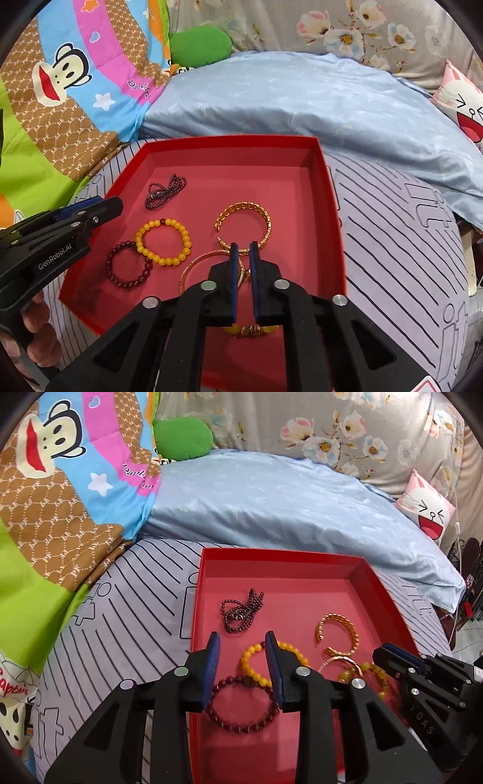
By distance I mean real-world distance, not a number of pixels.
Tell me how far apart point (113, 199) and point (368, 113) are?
0.428m

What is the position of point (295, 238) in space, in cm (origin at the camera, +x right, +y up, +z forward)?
(5.2, -3.5, 17.5)

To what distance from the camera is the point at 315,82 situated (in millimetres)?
401

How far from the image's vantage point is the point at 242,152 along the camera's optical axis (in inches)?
9.18

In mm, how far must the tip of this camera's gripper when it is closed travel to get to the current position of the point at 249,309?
52

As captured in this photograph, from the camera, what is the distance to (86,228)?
91 millimetres

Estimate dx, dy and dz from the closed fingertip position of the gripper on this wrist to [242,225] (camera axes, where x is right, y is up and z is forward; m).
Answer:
(-0.001, 0.013, 0.063)

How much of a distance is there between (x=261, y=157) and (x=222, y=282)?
18.3 cm

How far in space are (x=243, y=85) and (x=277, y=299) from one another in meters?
0.467

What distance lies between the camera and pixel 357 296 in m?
0.128

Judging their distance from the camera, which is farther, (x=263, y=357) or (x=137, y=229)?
(x=137, y=229)

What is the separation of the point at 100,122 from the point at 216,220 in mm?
412

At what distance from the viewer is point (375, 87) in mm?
426

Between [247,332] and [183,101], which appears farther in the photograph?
[183,101]

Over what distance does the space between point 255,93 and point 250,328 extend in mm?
404

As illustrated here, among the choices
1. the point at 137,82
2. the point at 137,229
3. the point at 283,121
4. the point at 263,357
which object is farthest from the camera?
the point at 137,82

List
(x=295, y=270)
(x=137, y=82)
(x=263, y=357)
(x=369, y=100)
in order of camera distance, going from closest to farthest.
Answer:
1. (x=263, y=357)
2. (x=295, y=270)
3. (x=369, y=100)
4. (x=137, y=82)

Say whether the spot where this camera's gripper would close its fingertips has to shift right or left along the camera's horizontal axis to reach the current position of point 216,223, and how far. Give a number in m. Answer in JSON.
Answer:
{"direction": "left", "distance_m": 0.028}

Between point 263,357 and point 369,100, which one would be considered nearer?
point 263,357

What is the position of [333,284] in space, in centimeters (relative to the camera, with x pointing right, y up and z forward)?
(6.5, -5.8, 11.4)

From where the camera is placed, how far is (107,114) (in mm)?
337

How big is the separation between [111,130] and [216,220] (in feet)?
1.186

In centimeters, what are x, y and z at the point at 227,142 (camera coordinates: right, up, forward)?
(-1.9, 7.6, 22.6)

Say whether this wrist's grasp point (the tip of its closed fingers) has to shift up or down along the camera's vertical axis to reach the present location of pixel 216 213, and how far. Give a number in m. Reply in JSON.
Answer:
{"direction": "up", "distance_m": 0.025}

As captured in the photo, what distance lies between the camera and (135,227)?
0.670 ft

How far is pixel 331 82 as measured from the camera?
408 millimetres

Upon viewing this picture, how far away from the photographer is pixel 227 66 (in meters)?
0.615
